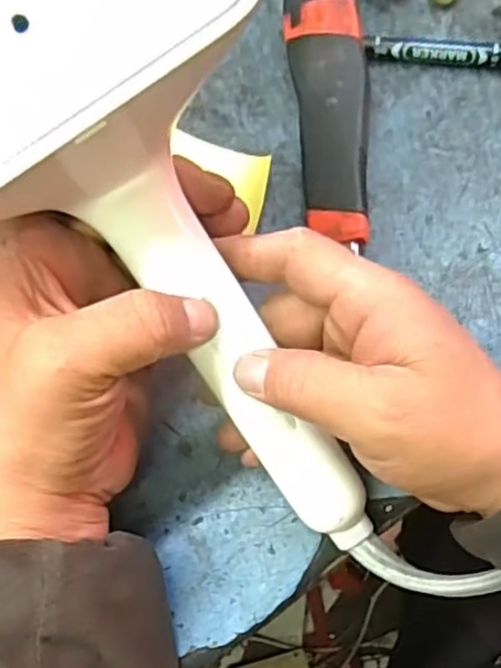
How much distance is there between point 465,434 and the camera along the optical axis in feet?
0.853

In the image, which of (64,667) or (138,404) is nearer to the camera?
(64,667)

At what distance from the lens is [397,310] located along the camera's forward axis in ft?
0.898

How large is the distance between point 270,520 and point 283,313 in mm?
99

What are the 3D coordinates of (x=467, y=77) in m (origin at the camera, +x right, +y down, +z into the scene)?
(0.115, -0.128, 0.404)

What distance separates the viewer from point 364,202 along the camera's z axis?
376mm

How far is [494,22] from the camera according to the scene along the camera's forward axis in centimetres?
41.3

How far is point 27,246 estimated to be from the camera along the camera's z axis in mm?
284

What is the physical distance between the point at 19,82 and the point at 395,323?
143 millimetres

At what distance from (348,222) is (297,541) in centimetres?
15.8

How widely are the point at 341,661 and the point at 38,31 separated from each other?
3.190 ft

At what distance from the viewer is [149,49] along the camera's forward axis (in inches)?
9.66

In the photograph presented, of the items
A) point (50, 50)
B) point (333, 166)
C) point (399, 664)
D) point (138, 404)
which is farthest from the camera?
point (399, 664)

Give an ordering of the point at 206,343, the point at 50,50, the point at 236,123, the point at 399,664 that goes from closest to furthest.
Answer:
the point at 50,50
the point at 206,343
the point at 236,123
the point at 399,664

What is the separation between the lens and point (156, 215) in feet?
0.965

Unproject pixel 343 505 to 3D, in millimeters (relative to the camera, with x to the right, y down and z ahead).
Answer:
(41, 77, 305)

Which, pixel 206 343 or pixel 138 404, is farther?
pixel 138 404

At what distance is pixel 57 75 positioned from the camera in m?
0.244

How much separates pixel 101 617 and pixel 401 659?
0.374 meters

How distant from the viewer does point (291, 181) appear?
0.401 metres

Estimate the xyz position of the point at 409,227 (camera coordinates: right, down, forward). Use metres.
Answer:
(0.083, -0.051, 0.380)

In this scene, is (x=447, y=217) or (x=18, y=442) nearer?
(x=18, y=442)

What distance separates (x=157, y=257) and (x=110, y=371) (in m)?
0.057
